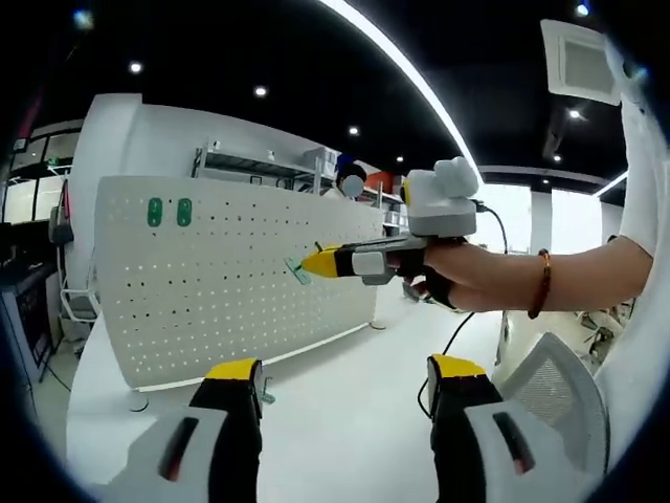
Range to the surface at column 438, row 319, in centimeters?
75.1cm.

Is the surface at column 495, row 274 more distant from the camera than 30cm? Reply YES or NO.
NO.

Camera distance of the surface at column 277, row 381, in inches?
Around 14.8in.

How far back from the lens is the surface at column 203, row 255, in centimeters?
It's 32.1cm away.

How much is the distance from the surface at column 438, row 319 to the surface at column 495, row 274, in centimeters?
Just about 67.3cm.

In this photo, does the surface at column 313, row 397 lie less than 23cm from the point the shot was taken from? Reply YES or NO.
NO.

